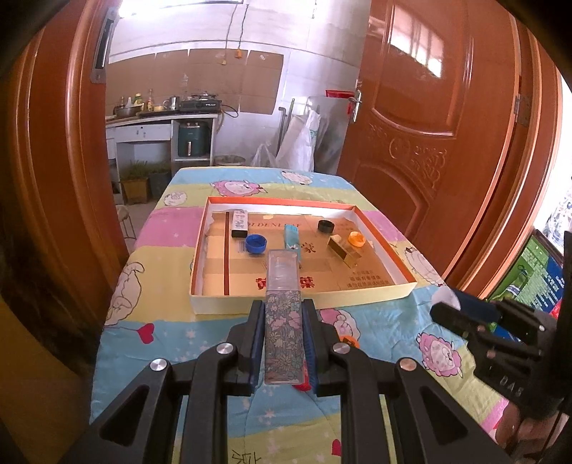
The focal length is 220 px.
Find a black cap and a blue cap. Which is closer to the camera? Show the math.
Black cap: pixel (325, 225), depth ≈ 40.8 cm
Blue cap: pixel (256, 245), depth ≈ 31.8 cm
Depths: 31.8 < 40.8
Closer to the camera: blue cap
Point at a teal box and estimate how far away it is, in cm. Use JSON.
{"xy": [291, 237], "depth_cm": 33.8}
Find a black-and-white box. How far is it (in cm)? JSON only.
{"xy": [239, 222], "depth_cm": 34.5}
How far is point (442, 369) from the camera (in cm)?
19.4
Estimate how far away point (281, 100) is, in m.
1.79
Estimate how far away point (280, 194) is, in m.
0.50
